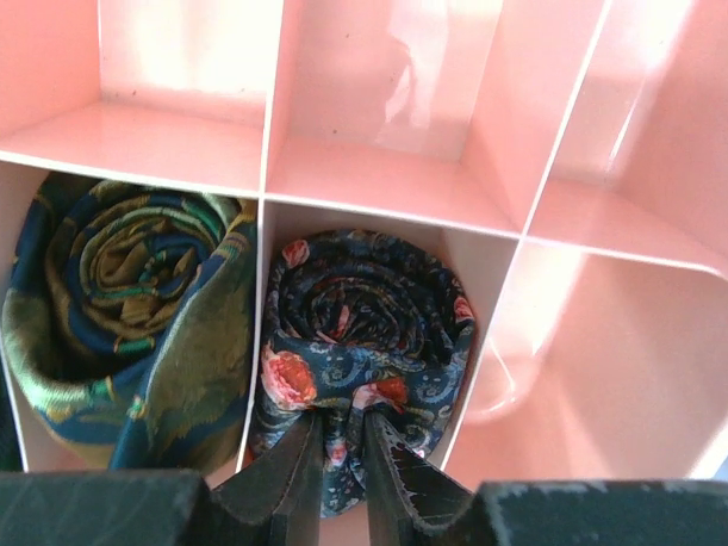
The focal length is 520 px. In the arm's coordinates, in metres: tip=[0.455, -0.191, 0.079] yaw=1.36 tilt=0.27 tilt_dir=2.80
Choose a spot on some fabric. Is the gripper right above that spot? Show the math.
Fabric: pixel (368, 322)
Where the gripper would land: (337, 312)
Offset right in the image ≈ 0.007 m
Offset up in the image ≈ 0.028 m
Image right, in the arm's axes = (cos(yaw), sin(yaw)) = (cos(1.36), sin(1.36)) = (0.209, 0.978)
Image up, in the arm's axes = (-sin(yaw), cos(yaw)) = (-0.978, 0.209)
Move = offset right × image right + offset up × image up = 0.007 × (0.209, 0.978) + 0.028 × (-0.978, 0.209) = (-0.026, 0.013) m
New position = tip + move = (0.455, -0.191) + (-0.026, 0.013) = (0.429, -0.178) m
Distance to move = √((-0.026)² + 0.013²) = 0.029 m
Lined up (within 0.02 m)? 0.029 ≥ 0.02, so no
